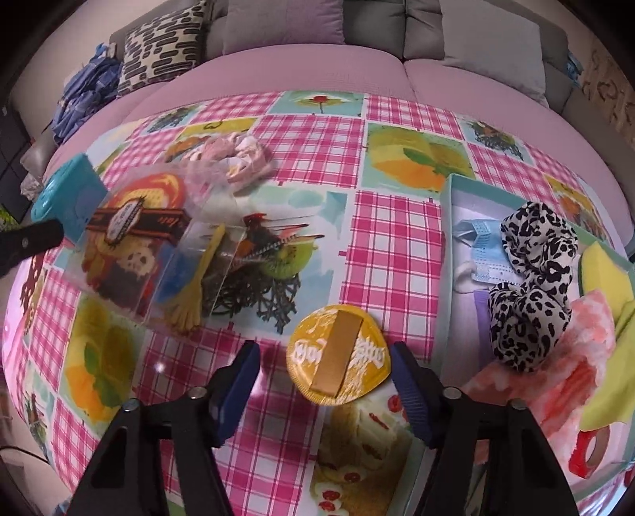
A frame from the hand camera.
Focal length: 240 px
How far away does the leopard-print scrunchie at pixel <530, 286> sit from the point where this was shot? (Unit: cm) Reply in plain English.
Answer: The distance from the camera to the leopard-print scrunchie at pixel <530, 286> is 8.9 cm.
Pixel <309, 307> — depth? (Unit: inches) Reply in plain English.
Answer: From the viewpoint of this photo, pixel <309, 307> is 5.6 in away.
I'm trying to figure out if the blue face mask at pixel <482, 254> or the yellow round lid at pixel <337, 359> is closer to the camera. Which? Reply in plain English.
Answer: Of the blue face mask at pixel <482, 254> and the yellow round lid at pixel <337, 359>, nearest the camera position is the yellow round lid.
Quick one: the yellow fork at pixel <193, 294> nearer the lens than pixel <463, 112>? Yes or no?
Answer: Yes
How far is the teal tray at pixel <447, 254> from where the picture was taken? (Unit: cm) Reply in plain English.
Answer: The distance between the lens and the teal tray at pixel <447, 254> is 12.8 cm.
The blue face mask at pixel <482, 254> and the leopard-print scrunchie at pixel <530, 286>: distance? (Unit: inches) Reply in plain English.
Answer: The estimated distance from the leopard-print scrunchie at pixel <530, 286> to the blue face mask at pixel <482, 254> is 2.0 in.
